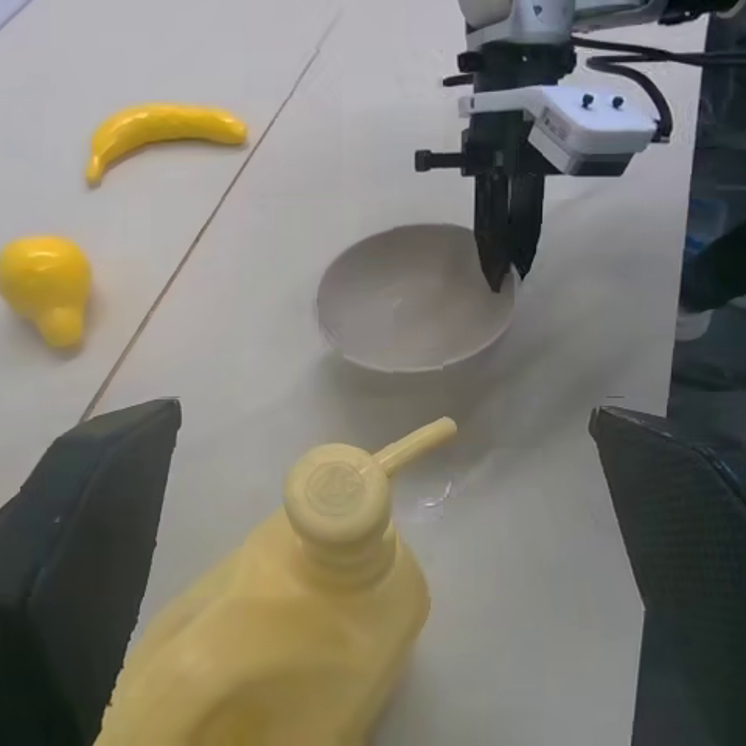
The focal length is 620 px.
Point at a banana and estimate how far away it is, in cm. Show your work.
Position in the image: (131, 128)
Opposite edges: (92, 152), (228, 113)
Size in the image = √((228 - 92)² + (152 - 113)²) = 141 px
Real size ≈ 11.3 cm
Depth = focal length · real size / size in the image = 620 · 11.3 / 141 = 49.7 cm
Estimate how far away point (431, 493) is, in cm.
31.3
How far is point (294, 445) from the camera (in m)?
0.336
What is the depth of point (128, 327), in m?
0.396
